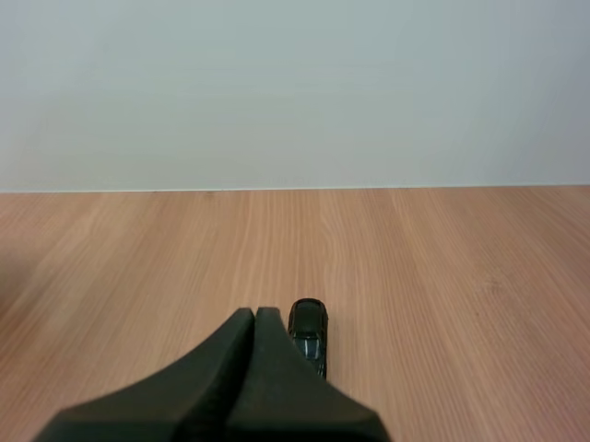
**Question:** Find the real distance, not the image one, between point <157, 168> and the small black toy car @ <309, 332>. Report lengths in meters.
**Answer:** 0.284 m.

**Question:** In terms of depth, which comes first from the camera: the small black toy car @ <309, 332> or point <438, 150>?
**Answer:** The small black toy car @ <309, 332>.

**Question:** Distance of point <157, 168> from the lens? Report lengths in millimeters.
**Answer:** 416 mm.

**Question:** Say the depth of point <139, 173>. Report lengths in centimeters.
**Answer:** 42.0 cm.

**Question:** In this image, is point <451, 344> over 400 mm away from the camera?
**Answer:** No.

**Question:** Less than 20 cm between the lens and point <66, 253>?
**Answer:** No.

